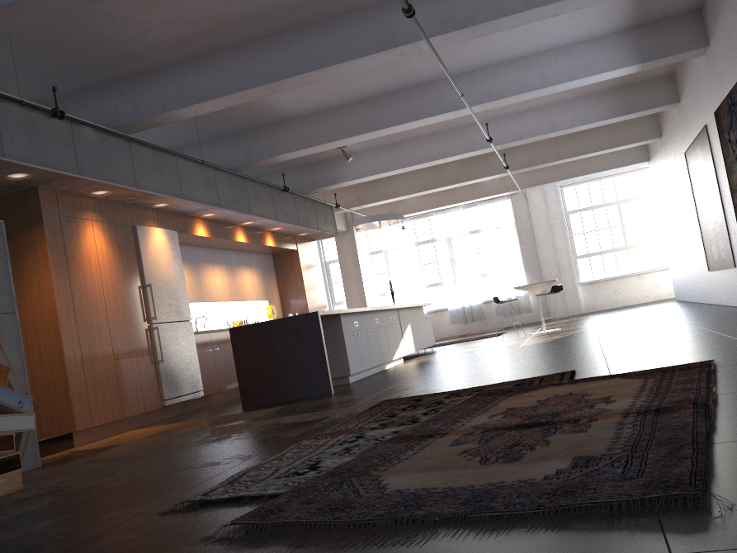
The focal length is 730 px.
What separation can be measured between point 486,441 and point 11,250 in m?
6.19

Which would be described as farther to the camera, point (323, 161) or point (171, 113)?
point (323, 161)

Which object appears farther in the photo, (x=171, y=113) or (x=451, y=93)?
(x=451, y=93)

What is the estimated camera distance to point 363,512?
8.27 feet

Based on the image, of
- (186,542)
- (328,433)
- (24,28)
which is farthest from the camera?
(24,28)

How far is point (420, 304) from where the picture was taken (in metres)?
13.6

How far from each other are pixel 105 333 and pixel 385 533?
666 cm

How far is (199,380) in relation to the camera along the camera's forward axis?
32.3ft

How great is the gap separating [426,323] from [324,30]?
7612 mm

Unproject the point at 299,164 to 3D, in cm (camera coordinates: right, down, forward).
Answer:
(-130, -213, 1397)

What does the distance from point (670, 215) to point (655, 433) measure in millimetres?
14337

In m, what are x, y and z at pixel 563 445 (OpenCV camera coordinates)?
(0.80, 0.69, 2.97)

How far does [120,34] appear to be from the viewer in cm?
736

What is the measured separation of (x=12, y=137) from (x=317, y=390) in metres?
4.03

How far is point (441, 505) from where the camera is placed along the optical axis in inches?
96.6

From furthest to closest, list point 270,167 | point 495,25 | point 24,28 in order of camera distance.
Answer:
1. point 270,167
2. point 495,25
3. point 24,28

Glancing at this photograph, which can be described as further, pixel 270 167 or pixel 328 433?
pixel 270 167

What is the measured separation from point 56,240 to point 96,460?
2803mm

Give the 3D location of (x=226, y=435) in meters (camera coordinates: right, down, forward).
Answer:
(-1.17, 1.31, 6.03)

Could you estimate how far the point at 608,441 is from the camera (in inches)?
114

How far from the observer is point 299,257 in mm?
14402

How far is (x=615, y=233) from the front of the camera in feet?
68.2

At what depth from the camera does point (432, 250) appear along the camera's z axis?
2211 cm
